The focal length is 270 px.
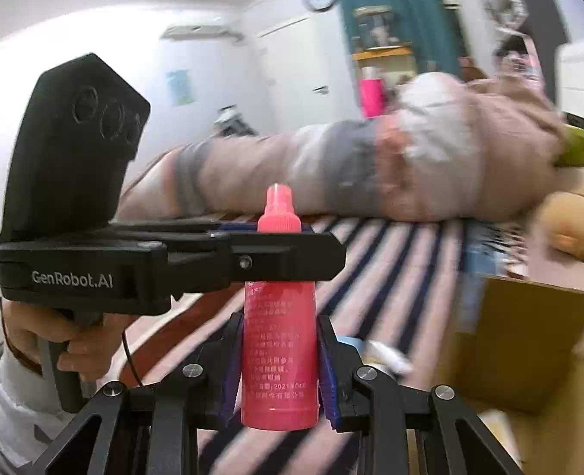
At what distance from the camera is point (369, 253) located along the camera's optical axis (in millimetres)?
555

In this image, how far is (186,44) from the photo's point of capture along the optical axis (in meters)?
2.25

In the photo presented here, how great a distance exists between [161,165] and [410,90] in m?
0.85

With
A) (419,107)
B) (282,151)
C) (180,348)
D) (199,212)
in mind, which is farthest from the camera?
(199,212)

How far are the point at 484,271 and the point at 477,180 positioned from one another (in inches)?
7.64

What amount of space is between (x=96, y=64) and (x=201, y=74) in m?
3.15

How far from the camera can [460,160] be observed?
45.1cm

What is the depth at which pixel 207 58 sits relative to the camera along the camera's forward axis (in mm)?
2505

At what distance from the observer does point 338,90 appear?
2.83 metres

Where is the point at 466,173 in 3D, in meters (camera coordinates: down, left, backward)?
(-0.139, -0.367, -0.460)

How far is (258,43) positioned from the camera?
2951 millimetres

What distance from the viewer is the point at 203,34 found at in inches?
92.70

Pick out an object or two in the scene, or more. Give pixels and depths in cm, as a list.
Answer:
- pink plastic bottle (278, 327): 9.8 cm

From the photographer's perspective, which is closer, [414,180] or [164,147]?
[414,180]

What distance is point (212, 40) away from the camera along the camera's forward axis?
2488 millimetres

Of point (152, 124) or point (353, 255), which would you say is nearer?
point (353, 255)

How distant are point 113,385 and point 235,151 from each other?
0.80 metres

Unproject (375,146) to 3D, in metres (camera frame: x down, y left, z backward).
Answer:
(-0.219, -0.200, -0.589)
